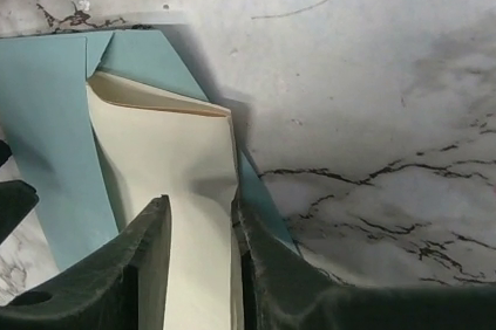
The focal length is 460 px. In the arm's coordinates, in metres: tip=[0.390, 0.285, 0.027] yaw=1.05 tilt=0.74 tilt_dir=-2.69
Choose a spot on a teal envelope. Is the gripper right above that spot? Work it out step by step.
Teal envelope: at (35, 76)
Going straight down, the gripper lands at: (215, 198)
Offset right in the picture ≈ -0.090 m
Offset up in the picture ≈ 0.027 m
Picture right, in the arm's axes = (cos(yaw), sin(yaw)) = (cos(1.05), sin(1.05)) = (0.498, 0.867)
Picture up, in the arm's axes = (-sin(yaw), cos(yaw)) = (-0.867, 0.498)
Move = offset right × picture right + offset up × picture up = -0.090 × (0.498, 0.867) + 0.027 × (-0.867, 0.498) = (-0.068, -0.065) m
Goal = tip + move = (0.390, 0.285) + (-0.068, -0.065) = (0.322, 0.220) m
Distance to move = √((-0.068)² + (-0.065)²) = 0.094 m
Lined up (within 0.02 m)? 0.094 ≥ 0.02, so no
